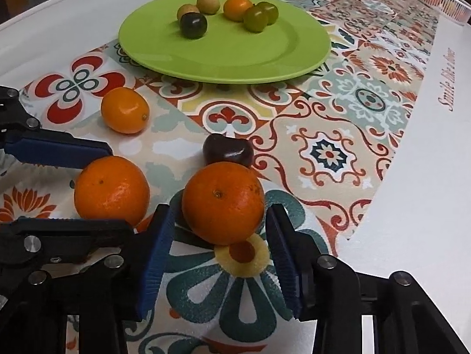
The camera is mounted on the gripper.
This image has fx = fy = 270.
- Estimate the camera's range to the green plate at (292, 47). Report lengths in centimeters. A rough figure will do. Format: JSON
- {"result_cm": 25}
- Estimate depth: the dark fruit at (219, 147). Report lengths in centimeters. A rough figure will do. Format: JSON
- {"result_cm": 15}
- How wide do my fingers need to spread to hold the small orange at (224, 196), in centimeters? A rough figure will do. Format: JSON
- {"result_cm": 4}
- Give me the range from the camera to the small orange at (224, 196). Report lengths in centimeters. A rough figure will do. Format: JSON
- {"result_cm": 12}
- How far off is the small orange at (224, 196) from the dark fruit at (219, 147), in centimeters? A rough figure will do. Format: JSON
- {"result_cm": 4}
